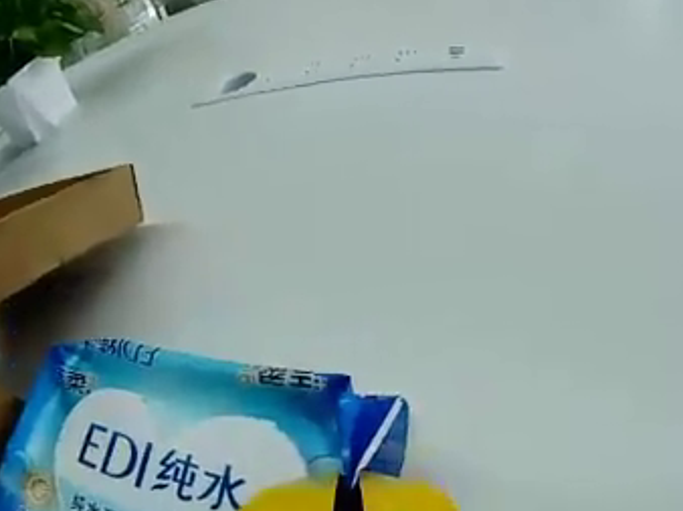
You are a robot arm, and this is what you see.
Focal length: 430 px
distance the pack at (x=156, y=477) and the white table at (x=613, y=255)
204 mm

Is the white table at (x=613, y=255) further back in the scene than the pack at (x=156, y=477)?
yes

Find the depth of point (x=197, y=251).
242 mm

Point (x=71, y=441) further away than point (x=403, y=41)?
no

